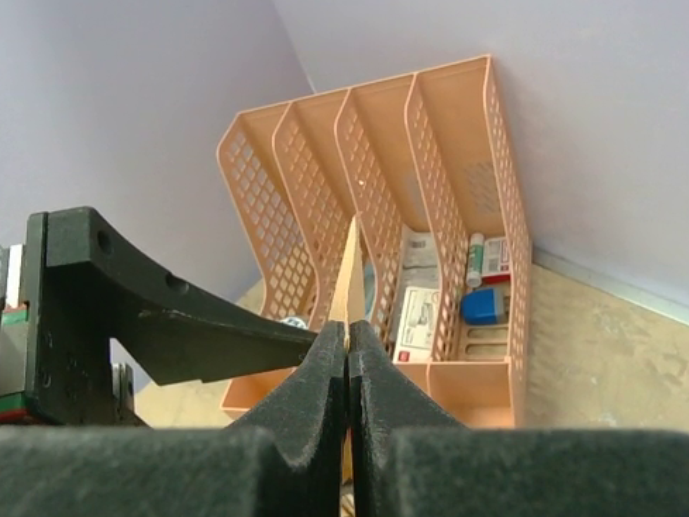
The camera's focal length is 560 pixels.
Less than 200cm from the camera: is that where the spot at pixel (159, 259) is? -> Yes
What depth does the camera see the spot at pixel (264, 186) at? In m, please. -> 0.755m
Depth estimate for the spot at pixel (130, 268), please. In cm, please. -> 17.1cm
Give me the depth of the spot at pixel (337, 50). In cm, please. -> 79.1cm
